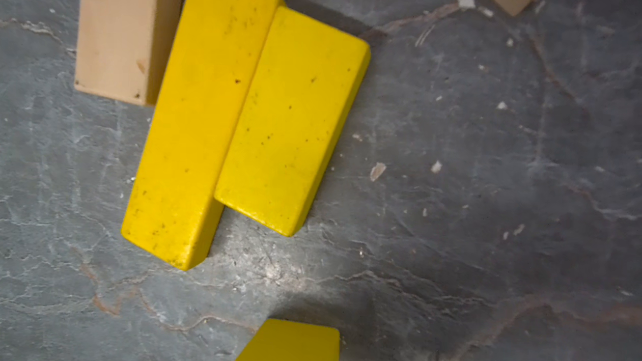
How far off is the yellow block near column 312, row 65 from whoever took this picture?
It's 4.1 in away.
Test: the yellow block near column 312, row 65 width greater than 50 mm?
nope
